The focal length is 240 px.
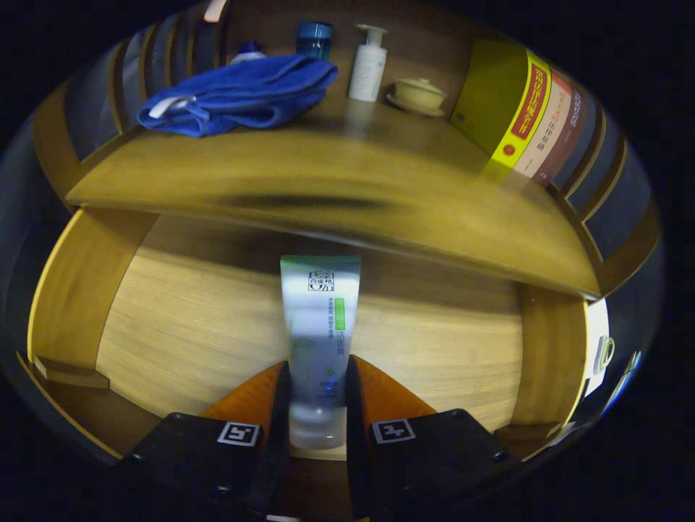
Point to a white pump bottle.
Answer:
(368, 65)

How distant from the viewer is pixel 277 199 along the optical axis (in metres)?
0.131

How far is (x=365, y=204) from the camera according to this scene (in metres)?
0.137

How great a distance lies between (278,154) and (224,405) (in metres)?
0.190

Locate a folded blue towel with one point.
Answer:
(240,94)

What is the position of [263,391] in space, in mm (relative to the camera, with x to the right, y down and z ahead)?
(-40, 74, 95)

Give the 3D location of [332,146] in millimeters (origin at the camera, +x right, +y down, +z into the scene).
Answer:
(-10, -112, 179)

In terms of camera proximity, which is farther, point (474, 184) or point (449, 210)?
point (474, 184)

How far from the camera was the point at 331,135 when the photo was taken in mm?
195

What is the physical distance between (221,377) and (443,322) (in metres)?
0.221

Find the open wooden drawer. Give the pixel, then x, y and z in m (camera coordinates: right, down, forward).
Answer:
[190,318], at (-0.145, 0.061, 0.180)

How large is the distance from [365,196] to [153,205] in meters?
0.146

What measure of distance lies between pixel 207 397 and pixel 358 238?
7.57 inches

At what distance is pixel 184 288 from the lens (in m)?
0.194

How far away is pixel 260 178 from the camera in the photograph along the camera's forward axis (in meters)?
0.141

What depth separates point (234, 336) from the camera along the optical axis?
0.181m

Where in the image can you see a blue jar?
[313,38]

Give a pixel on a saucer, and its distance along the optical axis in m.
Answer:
(430, 112), 0.278 m

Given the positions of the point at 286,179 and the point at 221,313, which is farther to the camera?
the point at 221,313

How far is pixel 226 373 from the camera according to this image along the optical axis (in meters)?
0.161

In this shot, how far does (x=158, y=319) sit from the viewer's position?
0.171 metres

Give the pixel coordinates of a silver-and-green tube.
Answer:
(318, 318)
